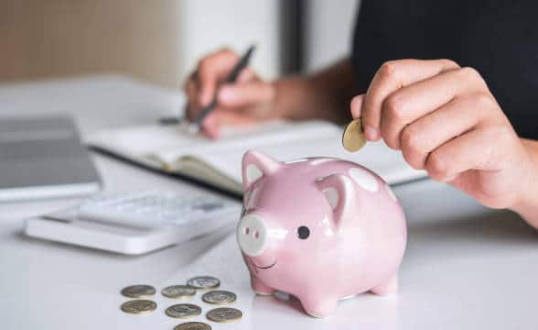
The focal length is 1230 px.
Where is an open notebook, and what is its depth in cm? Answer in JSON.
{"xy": [241, 140], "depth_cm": 123.1}
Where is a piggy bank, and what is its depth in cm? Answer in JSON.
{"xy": [318, 230], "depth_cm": 84.7}
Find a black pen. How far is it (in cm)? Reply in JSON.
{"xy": [213, 103], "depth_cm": 132.6}
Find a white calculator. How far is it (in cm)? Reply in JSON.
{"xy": [136, 220], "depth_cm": 99.4}
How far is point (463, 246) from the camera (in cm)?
97.1
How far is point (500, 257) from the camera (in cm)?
95.1
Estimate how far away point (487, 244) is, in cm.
97.6
